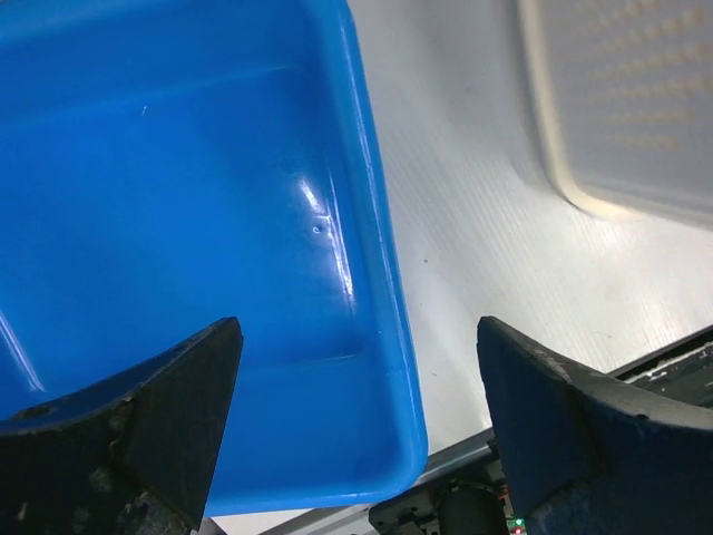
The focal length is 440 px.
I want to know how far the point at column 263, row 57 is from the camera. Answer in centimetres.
28.6 centimetres
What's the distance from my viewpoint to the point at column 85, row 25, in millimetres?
189 millimetres
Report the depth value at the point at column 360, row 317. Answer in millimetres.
360 millimetres
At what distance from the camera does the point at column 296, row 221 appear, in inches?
13.2 inches
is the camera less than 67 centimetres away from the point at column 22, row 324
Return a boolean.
true
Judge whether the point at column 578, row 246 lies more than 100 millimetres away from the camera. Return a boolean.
true
